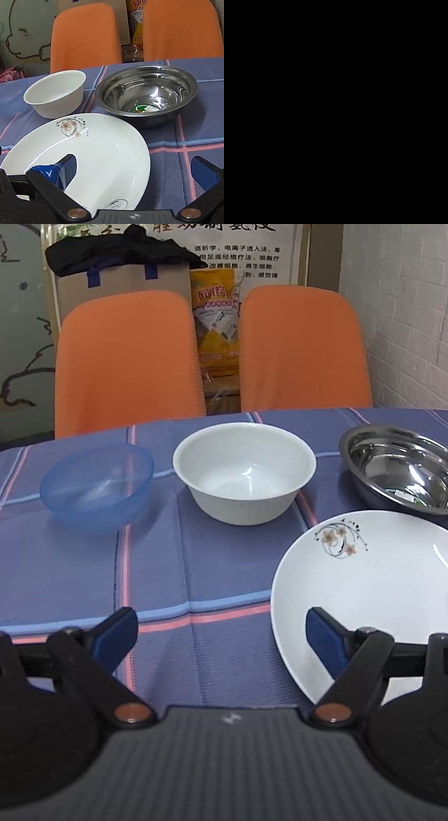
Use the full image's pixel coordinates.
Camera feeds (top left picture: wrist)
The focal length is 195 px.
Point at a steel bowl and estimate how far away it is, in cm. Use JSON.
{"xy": [146, 94], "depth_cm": 30.3}
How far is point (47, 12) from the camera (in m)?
1.221
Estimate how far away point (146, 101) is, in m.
0.302
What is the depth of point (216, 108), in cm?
27.4
